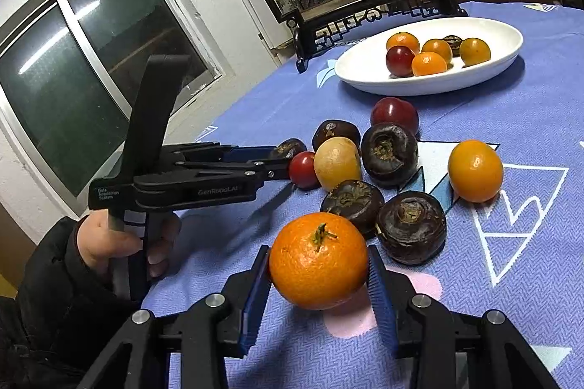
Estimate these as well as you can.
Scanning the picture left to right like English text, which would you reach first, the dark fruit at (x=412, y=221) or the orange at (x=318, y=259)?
the orange

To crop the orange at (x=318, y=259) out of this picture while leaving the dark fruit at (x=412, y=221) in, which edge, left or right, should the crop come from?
left

